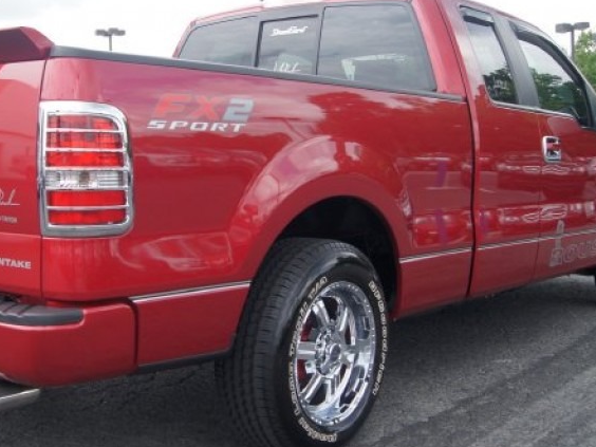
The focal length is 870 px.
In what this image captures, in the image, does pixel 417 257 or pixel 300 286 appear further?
pixel 417 257

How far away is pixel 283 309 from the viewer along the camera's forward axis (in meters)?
3.18

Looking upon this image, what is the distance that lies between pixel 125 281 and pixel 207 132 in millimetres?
589

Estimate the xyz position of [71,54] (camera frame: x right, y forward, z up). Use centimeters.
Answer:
(-69, 260, 52)

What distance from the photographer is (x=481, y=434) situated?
12.4ft

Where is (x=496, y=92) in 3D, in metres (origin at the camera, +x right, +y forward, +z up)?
(1.04, 4.73, 0.69)

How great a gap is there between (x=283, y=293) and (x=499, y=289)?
6.29 feet

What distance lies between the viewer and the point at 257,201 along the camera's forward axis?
10.1ft

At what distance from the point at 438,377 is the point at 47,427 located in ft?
6.75

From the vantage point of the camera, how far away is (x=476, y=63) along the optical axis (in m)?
4.59

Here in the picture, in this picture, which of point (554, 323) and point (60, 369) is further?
point (554, 323)

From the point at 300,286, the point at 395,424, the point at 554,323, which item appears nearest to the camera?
the point at 300,286

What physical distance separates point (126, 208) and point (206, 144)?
1.33ft

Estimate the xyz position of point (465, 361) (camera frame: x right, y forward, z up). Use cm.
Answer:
(94, 499, -78)

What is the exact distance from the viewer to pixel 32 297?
2.68 meters

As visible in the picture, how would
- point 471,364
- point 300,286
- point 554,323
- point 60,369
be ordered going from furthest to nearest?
point 554,323 > point 471,364 > point 300,286 > point 60,369

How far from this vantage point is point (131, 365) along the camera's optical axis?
2.79 meters

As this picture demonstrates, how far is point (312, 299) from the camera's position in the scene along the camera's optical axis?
331 centimetres

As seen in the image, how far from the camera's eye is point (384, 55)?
4.65 meters

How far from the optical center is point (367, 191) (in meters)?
3.61

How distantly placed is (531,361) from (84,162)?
325cm

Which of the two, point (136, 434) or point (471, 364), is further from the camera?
point (471, 364)

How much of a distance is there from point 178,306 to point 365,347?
1.09 m
